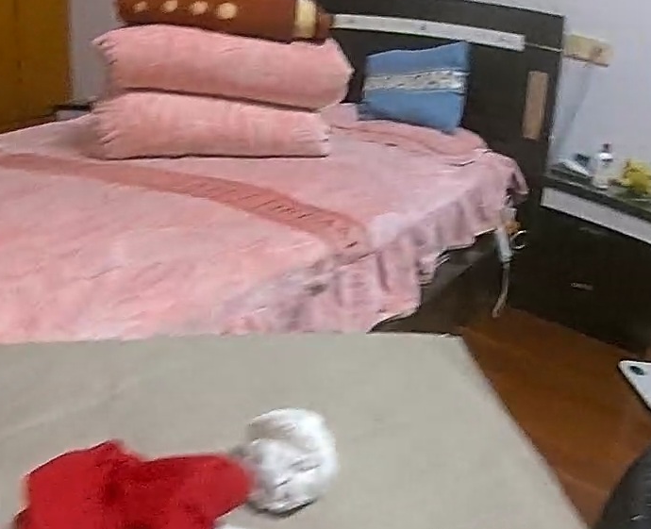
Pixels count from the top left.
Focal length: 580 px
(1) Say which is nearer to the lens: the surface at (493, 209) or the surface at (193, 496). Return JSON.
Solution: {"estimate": "surface at (193, 496)"}
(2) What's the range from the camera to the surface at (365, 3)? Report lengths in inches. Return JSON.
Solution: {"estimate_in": 89.8}
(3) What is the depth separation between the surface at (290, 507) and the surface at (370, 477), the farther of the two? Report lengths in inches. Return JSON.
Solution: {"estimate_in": 1.8}
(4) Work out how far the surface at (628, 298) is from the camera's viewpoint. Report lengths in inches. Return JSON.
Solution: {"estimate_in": 67.5}
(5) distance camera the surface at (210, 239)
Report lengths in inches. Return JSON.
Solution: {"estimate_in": 34.1}
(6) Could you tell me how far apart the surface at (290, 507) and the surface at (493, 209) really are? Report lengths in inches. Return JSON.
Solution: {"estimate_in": 61.4}
